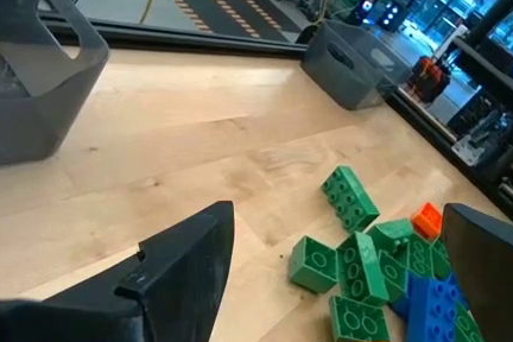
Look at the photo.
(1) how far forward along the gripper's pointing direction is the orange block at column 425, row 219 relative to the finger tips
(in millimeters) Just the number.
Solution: 296
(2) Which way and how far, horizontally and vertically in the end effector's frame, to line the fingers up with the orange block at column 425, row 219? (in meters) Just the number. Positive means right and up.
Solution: [0.132, -0.163]
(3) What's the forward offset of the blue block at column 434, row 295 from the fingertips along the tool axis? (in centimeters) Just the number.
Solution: 16.4
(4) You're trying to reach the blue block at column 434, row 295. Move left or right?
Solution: right
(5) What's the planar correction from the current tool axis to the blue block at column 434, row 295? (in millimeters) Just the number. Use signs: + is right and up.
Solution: [99, -161]
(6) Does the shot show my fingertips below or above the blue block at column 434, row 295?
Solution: above
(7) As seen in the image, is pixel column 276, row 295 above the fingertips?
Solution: no
